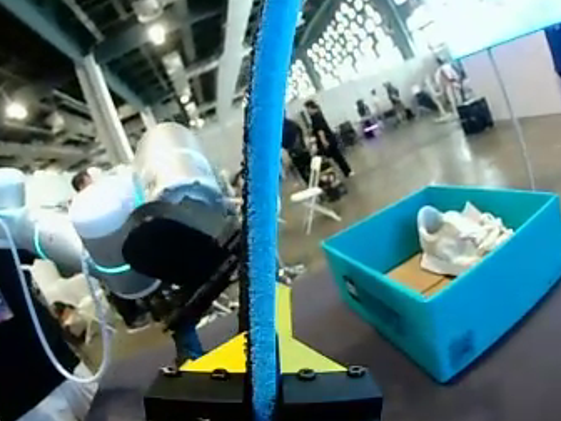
- point-to-point distance the spot at (x=354, y=144)–the insole at (x=267, y=129): 7.22 m
- distance camera to the spot at (x=476, y=81): 5.26 m
- d_depth(the spot at (x=192, y=172), the insole at (x=267, y=129)): 0.32 m
- depth of the spot at (x=354, y=144): 7.00 m
- nearest to cam (the spot at (x=536, y=71)|the spot at (x=24, y=91)): the spot at (x=536, y=71)
